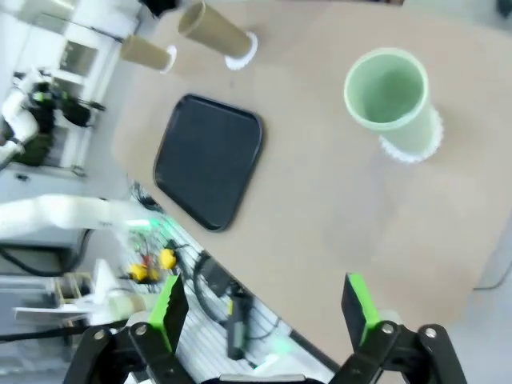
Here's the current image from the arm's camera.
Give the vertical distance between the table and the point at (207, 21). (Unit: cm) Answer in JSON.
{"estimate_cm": 14.2}
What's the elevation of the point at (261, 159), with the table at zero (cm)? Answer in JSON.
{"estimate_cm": 0.0}
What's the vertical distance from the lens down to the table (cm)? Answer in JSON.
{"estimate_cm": 41.8}
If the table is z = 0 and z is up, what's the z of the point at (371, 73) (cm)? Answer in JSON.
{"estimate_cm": 13.7}
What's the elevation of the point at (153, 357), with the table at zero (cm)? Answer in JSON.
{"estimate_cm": 37.6}
